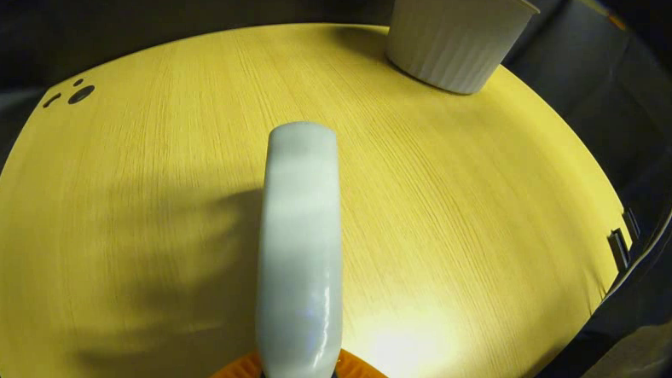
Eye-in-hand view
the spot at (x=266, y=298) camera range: 100mm
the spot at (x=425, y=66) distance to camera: 356mm
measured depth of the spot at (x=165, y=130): 248mm
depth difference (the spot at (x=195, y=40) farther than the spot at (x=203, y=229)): 190mm
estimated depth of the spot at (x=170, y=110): 268mm
